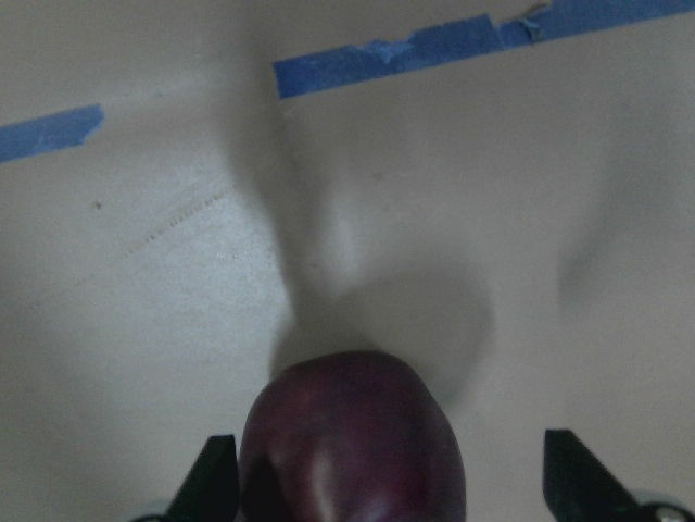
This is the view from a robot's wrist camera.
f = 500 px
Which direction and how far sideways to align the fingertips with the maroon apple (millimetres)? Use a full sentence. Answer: The lateral move that lines the hand up with the maroon apple is 12 millimetres left.
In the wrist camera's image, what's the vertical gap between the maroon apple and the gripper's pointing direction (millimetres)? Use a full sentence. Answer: In the gripper frame, the vertical correction needed to align with the maroon apple is 10 millimetres up.
